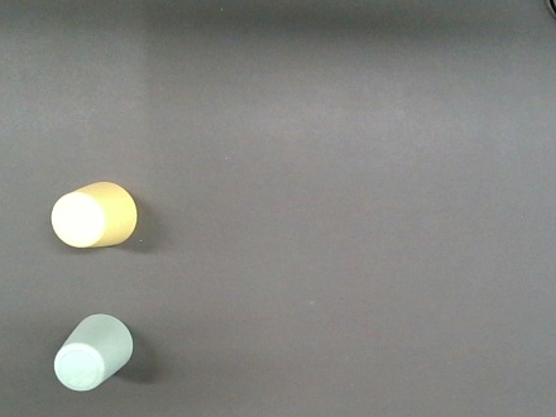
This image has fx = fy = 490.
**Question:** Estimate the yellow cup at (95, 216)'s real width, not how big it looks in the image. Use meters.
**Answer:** My estimate is 0.063 m.

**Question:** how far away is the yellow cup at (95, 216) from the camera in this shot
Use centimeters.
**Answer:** That's 50.0 cm.

